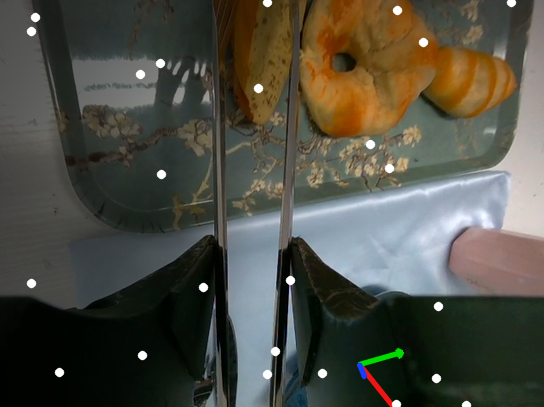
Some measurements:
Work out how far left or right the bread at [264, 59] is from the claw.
Right by 0.4 cm
